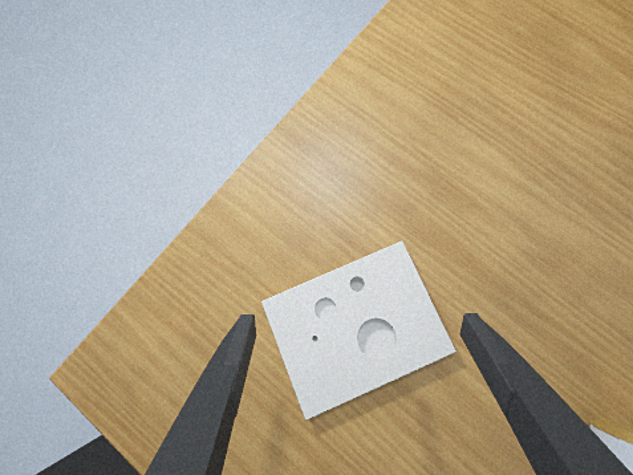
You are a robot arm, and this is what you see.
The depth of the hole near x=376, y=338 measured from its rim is 0.007 meters.
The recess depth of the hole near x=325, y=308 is 0.005 meters.
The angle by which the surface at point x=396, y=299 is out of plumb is 90°.
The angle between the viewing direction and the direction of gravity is 10°.
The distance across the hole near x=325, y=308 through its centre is 0.015 meters.
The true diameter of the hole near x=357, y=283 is 0.010 meters.
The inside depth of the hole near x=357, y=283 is 0.008 meters.
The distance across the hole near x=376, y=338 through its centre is 0.026 meters.
